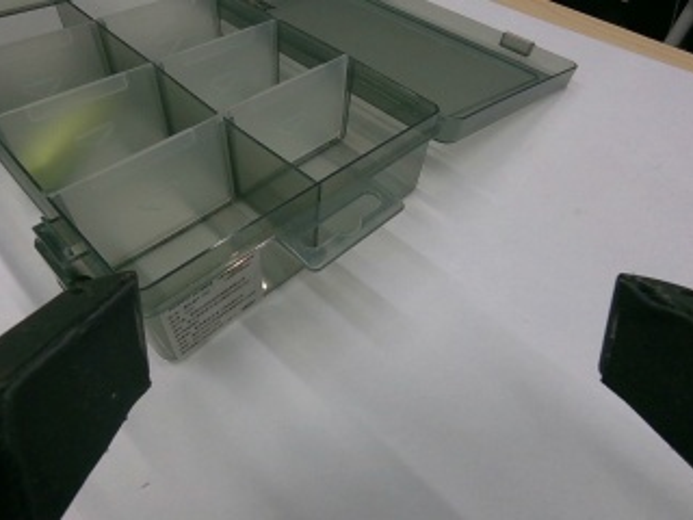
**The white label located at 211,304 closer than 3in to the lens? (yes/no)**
No.

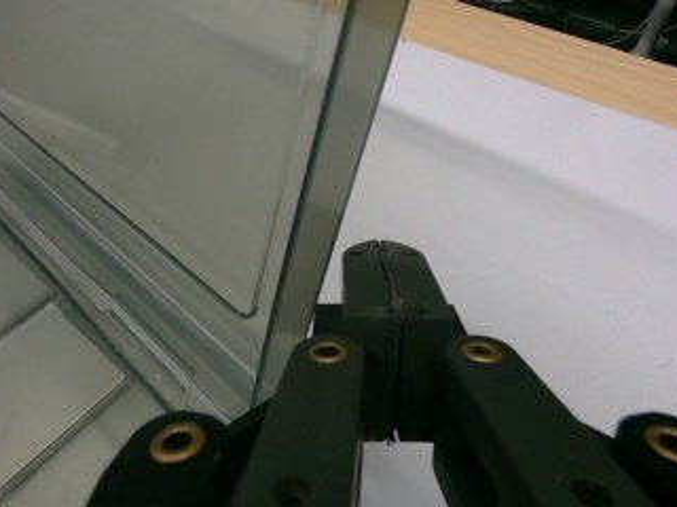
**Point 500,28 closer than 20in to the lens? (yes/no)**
Yes.

